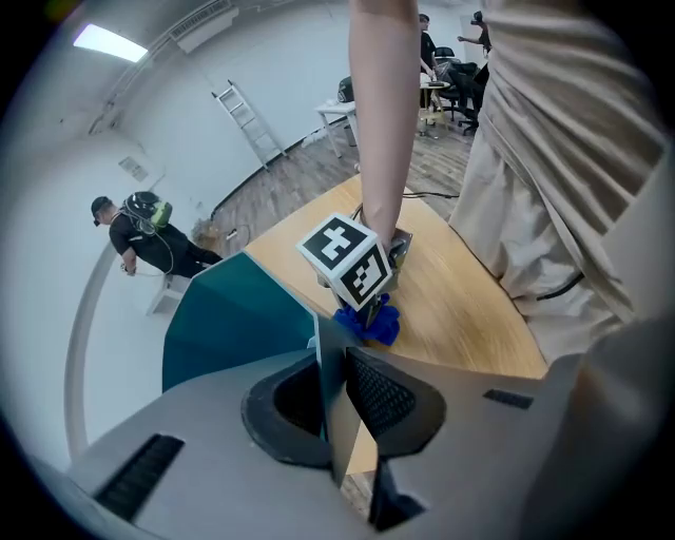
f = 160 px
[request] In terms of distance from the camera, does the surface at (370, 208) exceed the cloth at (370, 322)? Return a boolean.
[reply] False
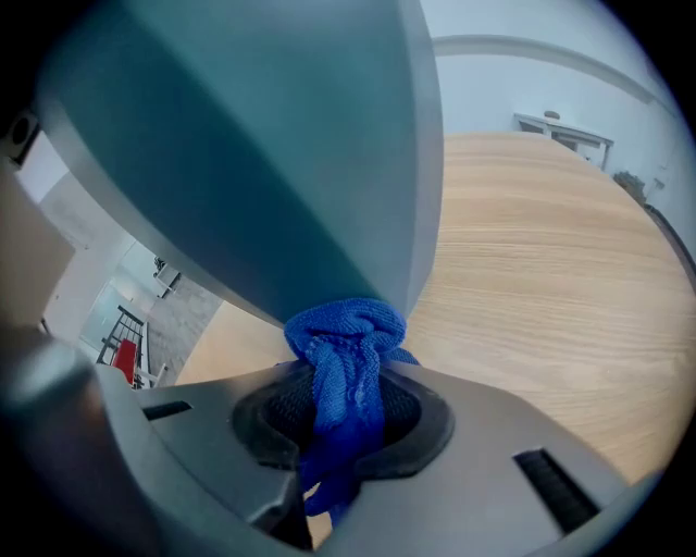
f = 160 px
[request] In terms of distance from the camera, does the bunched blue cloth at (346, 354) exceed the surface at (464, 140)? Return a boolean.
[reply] False
